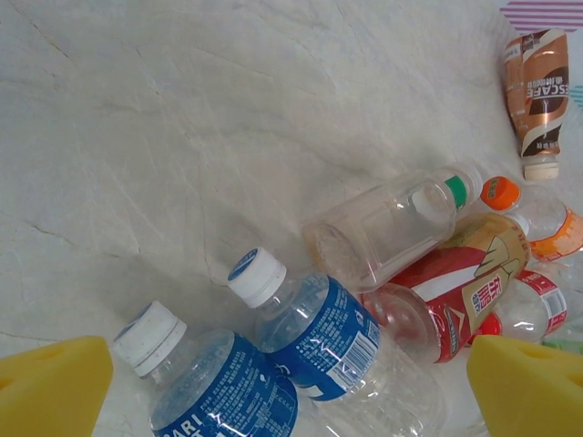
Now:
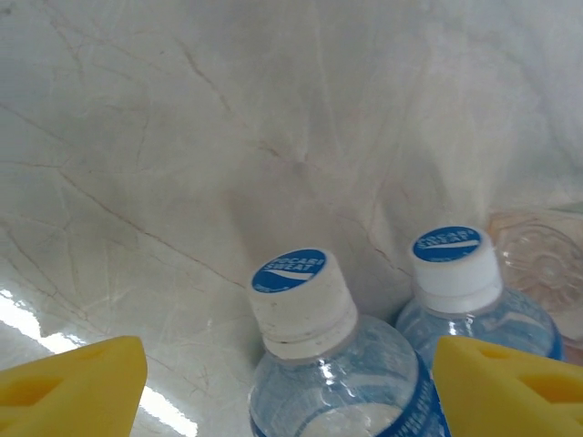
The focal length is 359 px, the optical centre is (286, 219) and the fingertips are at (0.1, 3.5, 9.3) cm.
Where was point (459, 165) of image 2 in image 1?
[258, 208]
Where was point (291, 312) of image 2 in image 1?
[132, 344]
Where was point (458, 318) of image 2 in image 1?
[267, 304]
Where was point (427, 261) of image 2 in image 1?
[230, 280]
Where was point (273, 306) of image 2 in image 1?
[121, 345]
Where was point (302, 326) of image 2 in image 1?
[142, 349]
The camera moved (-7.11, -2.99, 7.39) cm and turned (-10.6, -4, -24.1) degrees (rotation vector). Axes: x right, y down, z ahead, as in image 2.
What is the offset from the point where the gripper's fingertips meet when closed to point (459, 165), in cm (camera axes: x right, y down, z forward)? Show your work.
In image 1: (258, 208)
Lens distortion: small
Corrected for the turn = (258, 208) rotated by (10.6, 4, 24.1) degrees = (303, 137)
Disparity in x = 303 - 459 = -156 px
Pixels from centre = 303 - 286 = 17 px
Depth = (focal length × move right - pixels from centre × move ahead) / disparity = (359 × (-7.11) - 17 × 7.39) / (-156) = (-2552.49 - 125.63) / (-156) = -2678.12 / (-156) = 17.2 cm
Right of the camera = (x - centre x) × depth / focal length = (459 - 286) × 17.2 / 359 = 8.3 cm
Down from the camera = (y - centre y) × depth / focal length = (165 - 219) × 17.2 / 359 = -2.6 cm
Offset = (right, down, depth) - fingertips = (8.3, -2.6, 17.2) - (0.1, 3.5, 9.3) = (8.2, -6.1, 7.9) cm
Would the fingertips close on that exact spot? no
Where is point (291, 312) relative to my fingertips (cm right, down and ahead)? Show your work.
In image 1: (132, 344)
Lens distortion: small
Corrected for the turn = (132, 344) rotated by (10.6, 4, 24.1) degrees = (142, 209)
Disparity in x = 142 - 291 = -149 px
Pixels from centre = 142 - 286 = -144 px
Depth = (focal length × move right - pixels from centre × move ahead) / disparity = (359 × (-7.11) - (-144) × 7.39) / (-149) = (-2552.49 - (-1064.16)) / (-149) = -1488.33 / (-149) = 10.0 cm
Right of the camera = (x - centre x) × depth / focal length = (291 - 286) × 10.0 / 359 = 0.1 cm
Down from the camera = (y - centre y) × depth / focal length = (312 - 219) × 10.0 / 359 = 2.6 cm
Offset = (right, down, depth) - fingertips = (0.1, 2.6, 10.0) - (0.1, 3.5, 9.3) = (0.0, -0.9, 0.7) cm
Would the fingertips close on that exact spot? maybe
